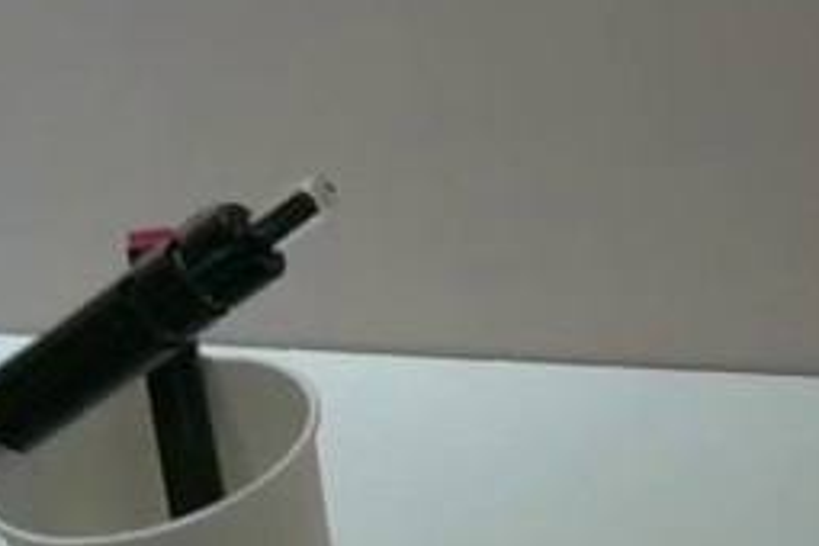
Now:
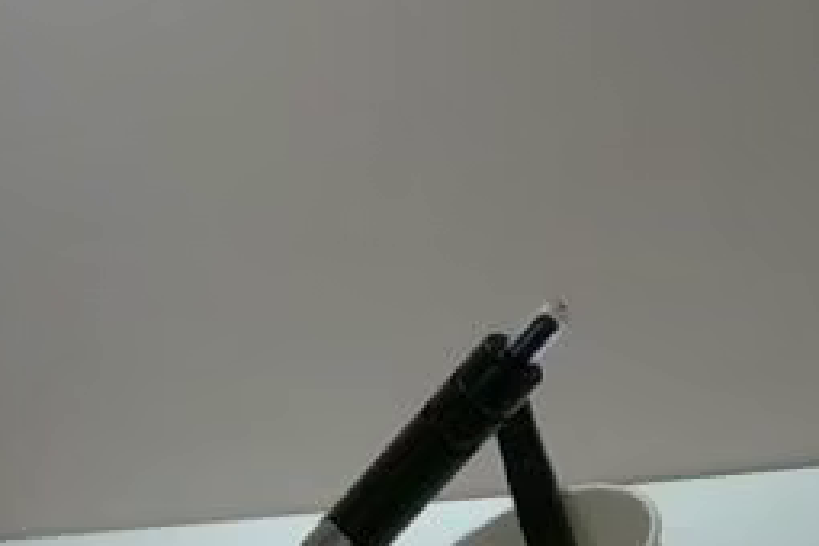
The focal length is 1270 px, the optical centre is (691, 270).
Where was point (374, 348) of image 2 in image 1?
out of view
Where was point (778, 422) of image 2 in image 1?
[438, 308]
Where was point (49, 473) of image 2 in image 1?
out of view
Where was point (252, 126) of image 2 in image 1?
out of view
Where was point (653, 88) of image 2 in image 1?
out of view
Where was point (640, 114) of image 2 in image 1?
out of view
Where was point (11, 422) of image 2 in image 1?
out of view
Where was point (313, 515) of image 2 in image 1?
out of view
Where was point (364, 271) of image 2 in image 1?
out of view
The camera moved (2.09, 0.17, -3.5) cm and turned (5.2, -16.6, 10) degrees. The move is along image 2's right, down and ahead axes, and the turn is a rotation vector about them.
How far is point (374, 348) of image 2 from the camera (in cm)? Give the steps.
Same point in image 1: out of view, so can't triangulate
Depth ≈ 71.9 cm
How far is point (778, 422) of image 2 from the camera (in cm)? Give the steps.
Same point in image 1: (438, 308)
Lens distortion: small
Without the rotation = (438, 308) rotated by (-5.2, 16.6, -10) degrees = (828, 434)
Disparity in x = 828 − 778 = 50 px
Pixels from centre = 828 − 691 = 137 px
Depth = (focal length × move right − pixels from centre × move ahead) ÷ disparity = (1270 × 2.09 − 137 × (-3.5)) ÷ 50 = (2654.3 − (-479.5)) ÷ 50 = 3133.8 ÷ 50 = 62.7 cm
